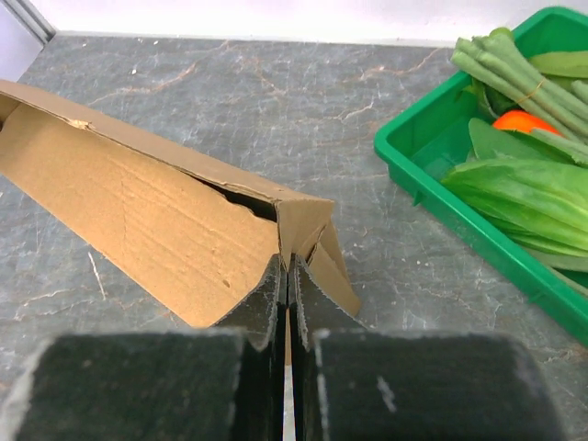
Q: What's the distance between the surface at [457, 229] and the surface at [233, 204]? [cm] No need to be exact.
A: 23
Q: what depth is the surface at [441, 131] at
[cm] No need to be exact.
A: 38
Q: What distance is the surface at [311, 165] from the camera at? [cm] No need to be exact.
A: 41
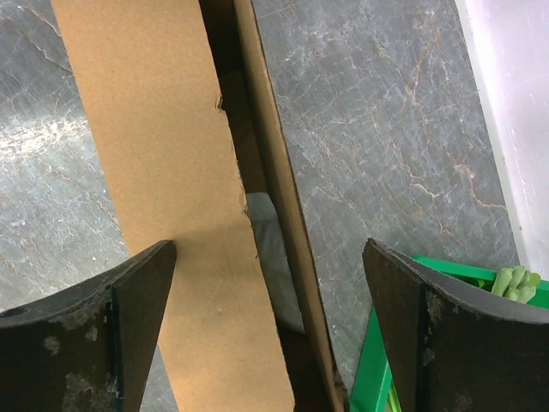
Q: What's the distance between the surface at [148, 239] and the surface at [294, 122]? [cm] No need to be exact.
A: 24
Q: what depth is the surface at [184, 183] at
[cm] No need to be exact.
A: 15
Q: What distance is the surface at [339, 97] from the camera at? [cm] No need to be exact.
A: 37
